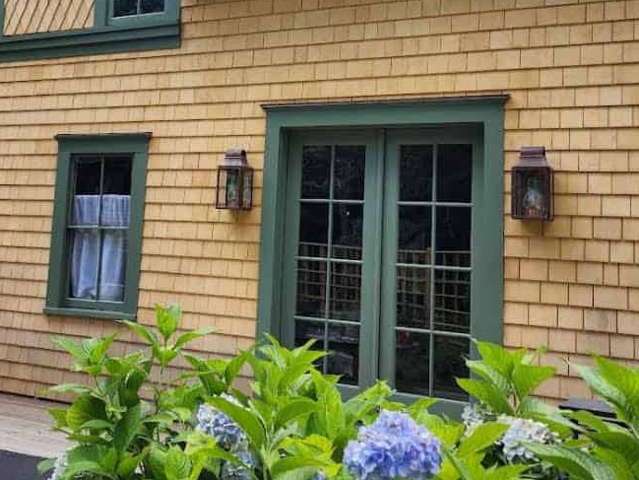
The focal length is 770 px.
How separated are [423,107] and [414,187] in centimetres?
53

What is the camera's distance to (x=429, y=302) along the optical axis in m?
5.15

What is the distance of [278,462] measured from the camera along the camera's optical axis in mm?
1266

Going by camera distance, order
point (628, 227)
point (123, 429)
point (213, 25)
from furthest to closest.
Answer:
point (213, 25)
point (628, 227)
point (123, 429)

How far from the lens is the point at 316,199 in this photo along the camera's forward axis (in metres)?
5.49

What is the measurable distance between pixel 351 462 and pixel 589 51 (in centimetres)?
418

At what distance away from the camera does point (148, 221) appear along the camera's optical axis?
587cm

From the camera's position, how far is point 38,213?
20.7ft

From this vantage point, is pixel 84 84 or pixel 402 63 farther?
pixel 84 84

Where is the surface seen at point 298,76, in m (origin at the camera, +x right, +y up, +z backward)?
(-0.15, 1.17, -5.41)

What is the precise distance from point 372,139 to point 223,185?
1118 millimetres

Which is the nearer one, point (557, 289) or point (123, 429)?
point (123, 429)

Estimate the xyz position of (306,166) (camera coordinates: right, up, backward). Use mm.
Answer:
(-99, 537, -5535)

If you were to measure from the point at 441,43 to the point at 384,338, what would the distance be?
1.97 m

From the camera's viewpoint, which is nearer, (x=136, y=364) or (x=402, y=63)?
(x=136, y=364)

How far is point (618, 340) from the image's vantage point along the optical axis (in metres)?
4.64

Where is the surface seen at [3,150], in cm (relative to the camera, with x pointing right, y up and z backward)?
(-280, 78, -646)

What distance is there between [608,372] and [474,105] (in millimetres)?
3963

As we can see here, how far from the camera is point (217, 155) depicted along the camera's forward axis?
18.5 ft

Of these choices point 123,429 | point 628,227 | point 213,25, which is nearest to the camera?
point 123,429

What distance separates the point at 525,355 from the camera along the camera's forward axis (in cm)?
145

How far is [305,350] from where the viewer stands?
1.68 meters

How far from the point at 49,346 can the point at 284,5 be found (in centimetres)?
335
